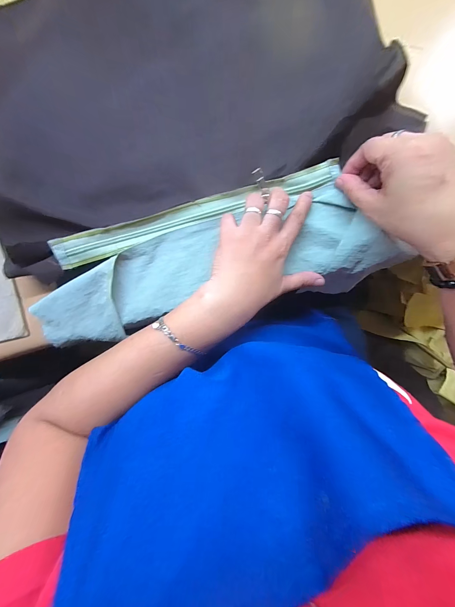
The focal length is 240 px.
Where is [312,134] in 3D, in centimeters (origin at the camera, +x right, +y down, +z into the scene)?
(9.1, -18.0, 25.4)

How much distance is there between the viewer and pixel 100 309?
292 millimetres

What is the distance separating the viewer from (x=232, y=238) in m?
0.233

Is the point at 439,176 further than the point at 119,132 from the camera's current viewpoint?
No

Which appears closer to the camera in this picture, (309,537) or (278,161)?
(309,537)

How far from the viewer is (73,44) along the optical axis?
25.2 centimetres

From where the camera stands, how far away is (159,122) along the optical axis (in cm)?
27.2

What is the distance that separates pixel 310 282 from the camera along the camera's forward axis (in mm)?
273

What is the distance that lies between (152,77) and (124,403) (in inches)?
13.57

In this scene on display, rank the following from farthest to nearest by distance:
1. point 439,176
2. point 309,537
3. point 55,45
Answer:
point 55,45 > point 439,176 > point 309,537

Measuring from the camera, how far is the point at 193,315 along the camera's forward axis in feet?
0.725

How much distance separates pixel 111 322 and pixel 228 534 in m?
0.244

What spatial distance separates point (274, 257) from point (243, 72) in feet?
0.665

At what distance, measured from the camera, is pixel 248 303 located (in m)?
0.234

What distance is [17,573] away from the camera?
0.135 meters

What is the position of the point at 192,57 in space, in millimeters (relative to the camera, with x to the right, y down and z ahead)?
(-38, -262, 253)

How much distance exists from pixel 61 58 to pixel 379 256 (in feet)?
1.341

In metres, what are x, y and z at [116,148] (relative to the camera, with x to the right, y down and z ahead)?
(-0.130, -0.182, 0.276)

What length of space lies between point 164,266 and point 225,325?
11.7 centimetres

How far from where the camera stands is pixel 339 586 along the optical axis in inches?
4.24

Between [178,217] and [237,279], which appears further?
[178,217]

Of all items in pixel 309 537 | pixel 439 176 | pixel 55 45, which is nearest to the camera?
pixel 309 537

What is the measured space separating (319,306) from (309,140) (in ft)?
1.309
